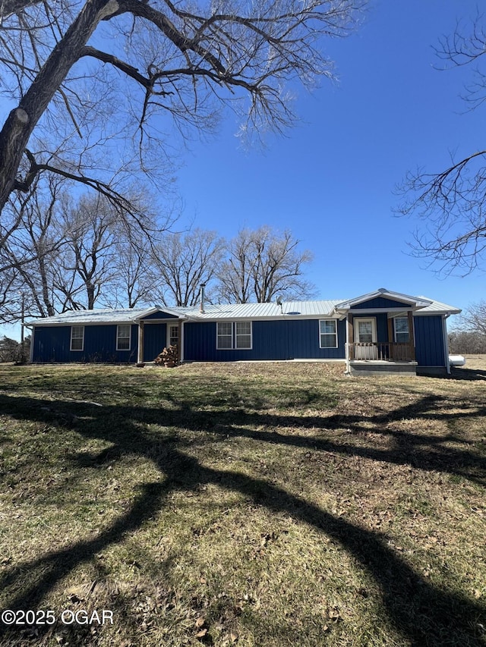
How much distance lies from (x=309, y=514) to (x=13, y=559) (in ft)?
7.90

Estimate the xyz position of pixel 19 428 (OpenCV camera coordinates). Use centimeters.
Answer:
(-327, 153, 475)

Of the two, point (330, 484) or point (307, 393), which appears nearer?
point (330, 484)

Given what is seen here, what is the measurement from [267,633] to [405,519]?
67.3 inches

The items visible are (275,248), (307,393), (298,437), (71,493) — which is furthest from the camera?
(275,248)

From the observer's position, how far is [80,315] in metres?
20.0

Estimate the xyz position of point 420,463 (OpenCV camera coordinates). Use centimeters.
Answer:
(216, 170, 396)

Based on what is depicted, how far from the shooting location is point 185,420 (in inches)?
211

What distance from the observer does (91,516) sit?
2.97m

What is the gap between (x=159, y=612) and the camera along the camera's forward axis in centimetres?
205

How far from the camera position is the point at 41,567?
2.38 m

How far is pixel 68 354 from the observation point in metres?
18.5

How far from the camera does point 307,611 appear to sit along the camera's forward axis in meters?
2.02

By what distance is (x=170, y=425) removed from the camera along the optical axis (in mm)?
5121

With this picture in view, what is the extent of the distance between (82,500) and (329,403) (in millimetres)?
4516

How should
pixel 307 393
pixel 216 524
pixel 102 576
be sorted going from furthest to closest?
pixel 307 393, pixel 216 524, pixel 102 576

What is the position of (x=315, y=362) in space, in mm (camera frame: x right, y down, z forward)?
(3309, 1802, 14812)

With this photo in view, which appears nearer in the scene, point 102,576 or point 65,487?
point 102,576

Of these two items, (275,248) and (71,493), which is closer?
(71,493)

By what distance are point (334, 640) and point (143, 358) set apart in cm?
1600

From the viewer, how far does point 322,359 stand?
15531 mm

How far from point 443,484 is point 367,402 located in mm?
2884

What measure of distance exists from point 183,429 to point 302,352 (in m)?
11.5
